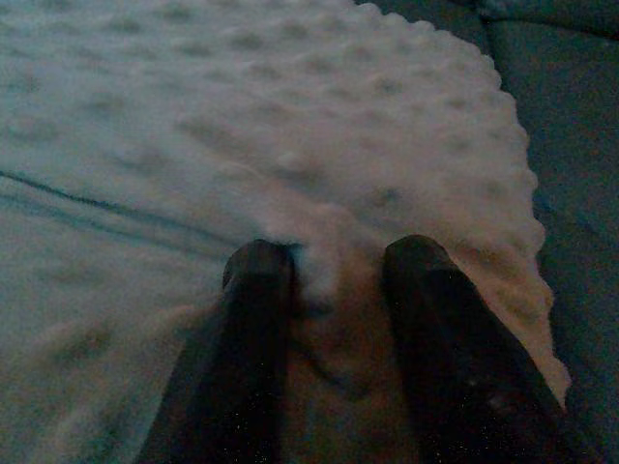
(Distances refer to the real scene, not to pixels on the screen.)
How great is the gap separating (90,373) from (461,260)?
92 mm

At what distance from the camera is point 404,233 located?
0.11 m

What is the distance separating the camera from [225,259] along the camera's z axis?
0.10 m

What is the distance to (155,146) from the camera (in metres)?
0.10

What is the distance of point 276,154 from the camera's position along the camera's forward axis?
4.28 inches

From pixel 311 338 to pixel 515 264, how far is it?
6.6cm

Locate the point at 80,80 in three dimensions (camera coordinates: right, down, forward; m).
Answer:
(-0.070, -0.045, 0.119)

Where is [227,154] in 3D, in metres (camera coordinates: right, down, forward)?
(-0.022, -0.020, 0.105)

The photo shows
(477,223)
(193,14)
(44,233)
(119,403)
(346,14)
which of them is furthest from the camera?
(346,14)

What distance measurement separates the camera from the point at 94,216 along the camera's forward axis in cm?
9.6

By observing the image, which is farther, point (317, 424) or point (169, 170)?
point (169, 170)

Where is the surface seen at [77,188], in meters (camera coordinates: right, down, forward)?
(-0.057, -0.010, 0.096)

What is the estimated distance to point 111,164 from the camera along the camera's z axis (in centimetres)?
10.0

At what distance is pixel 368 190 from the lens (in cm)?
11.0

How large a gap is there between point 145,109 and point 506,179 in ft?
0.39

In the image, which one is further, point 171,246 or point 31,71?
point 31,71

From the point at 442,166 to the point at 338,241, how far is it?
56 mm

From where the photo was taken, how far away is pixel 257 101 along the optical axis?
0.13 m

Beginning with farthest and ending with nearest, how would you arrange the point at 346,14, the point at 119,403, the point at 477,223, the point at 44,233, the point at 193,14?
1. the point at 346,14
2. the point at 193,14
3. the point at 477,223
4. the point at 44,233
5. the point at 119,403

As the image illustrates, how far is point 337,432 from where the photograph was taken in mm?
79

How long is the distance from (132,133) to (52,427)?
71mm

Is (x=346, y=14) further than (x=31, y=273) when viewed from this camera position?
Yes
